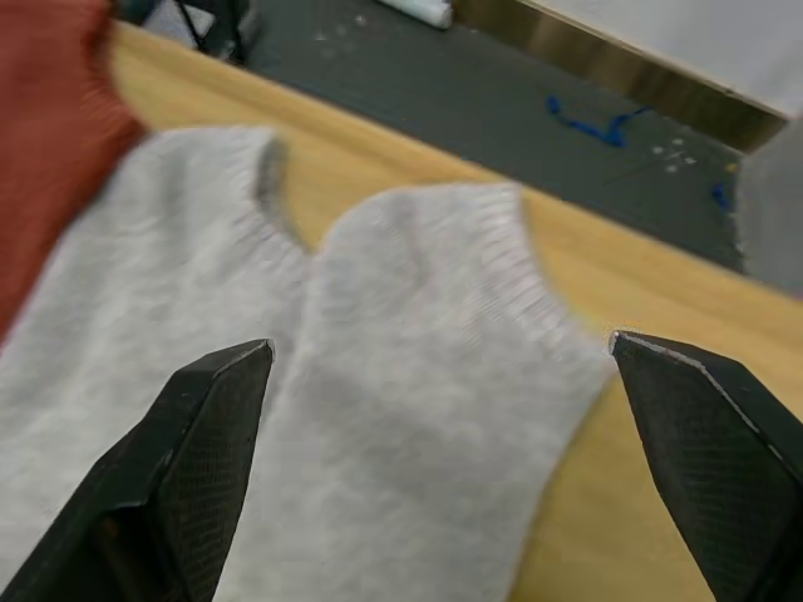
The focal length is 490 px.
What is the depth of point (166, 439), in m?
0.06
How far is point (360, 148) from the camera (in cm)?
16.5
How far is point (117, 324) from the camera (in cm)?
14.1
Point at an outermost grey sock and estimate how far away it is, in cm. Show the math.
Pixel: (444, 379)
Opposite edges: (289, 369), (561, 454)
Apparent size = √((561 − 289)² + (454 − 369)²) = 285 px
Real size ≈ 7.6 cm
Depth = focal length × real size / apparent size = 490 × 7.6 / 285 = 13.1 cm
